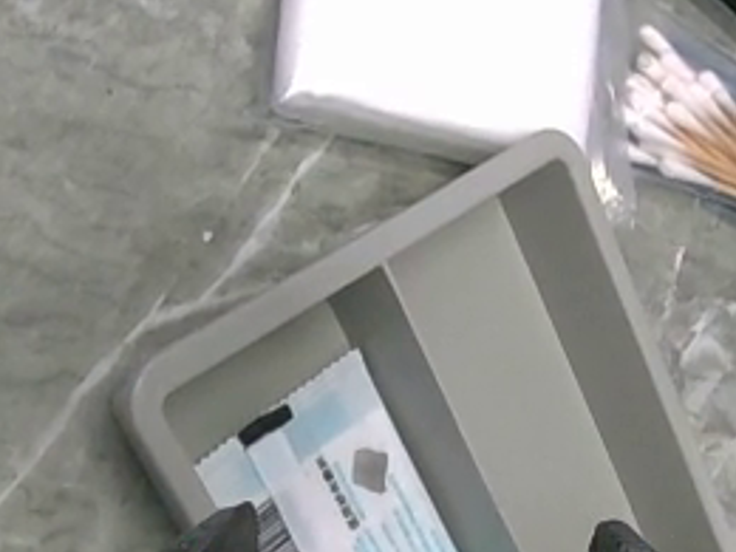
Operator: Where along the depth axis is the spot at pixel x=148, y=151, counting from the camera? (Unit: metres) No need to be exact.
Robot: 0.28 m
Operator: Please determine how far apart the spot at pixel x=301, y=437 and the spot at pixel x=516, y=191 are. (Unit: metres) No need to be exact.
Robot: 0.10 m
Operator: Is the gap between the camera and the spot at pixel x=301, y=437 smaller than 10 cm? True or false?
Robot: False
